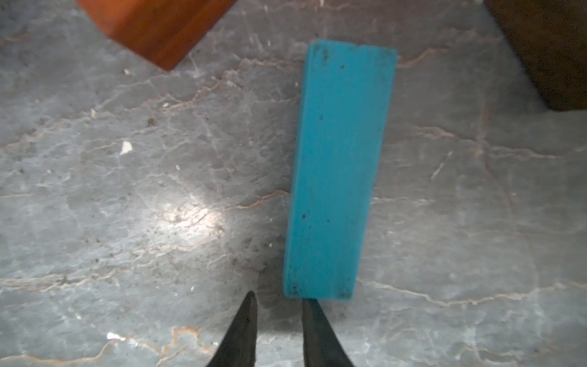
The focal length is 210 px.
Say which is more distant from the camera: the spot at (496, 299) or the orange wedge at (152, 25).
the spot at (496, 299)

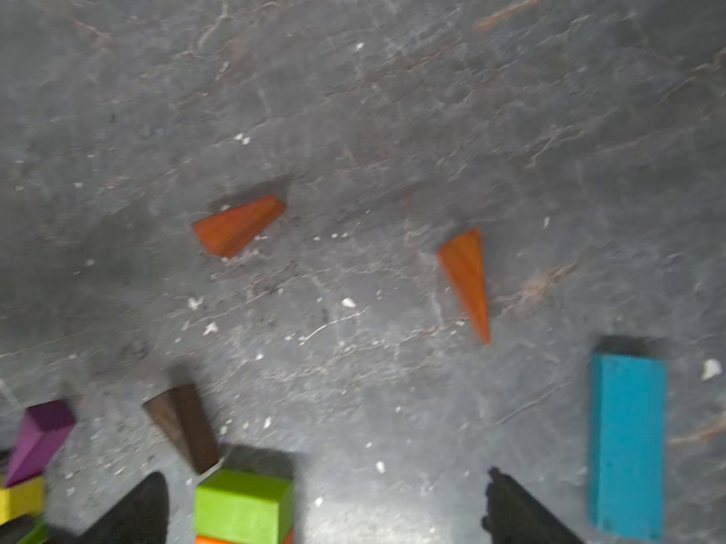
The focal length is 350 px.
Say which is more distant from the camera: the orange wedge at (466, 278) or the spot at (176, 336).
the spot at (176, 336)

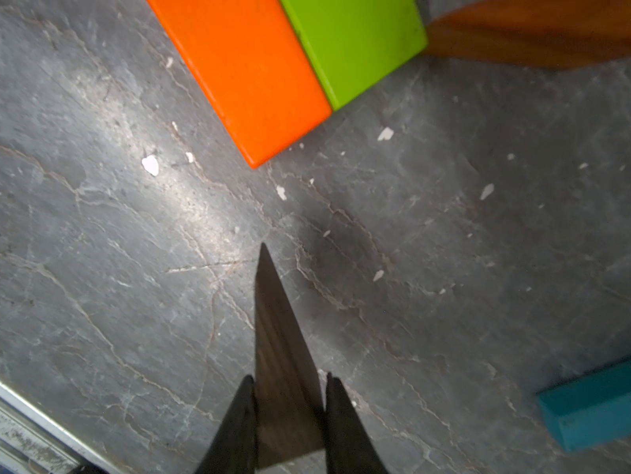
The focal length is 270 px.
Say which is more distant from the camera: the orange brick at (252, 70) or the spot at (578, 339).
the spot at (578, 339)

